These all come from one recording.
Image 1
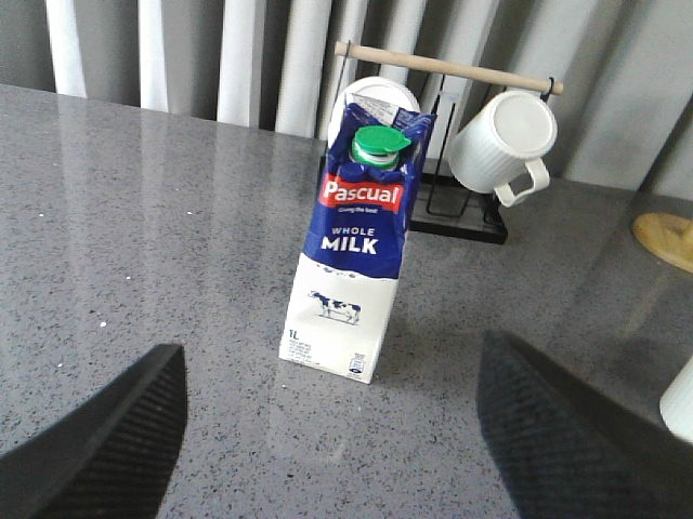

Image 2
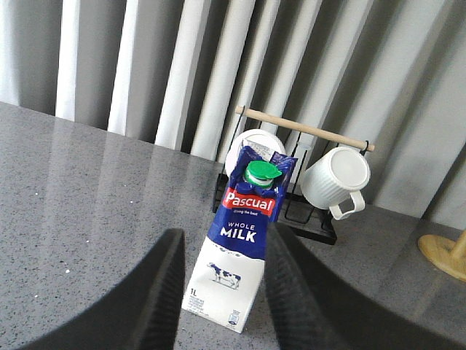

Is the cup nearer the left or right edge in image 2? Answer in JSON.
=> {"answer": "right"}
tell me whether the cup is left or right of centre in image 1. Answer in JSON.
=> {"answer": "right"}
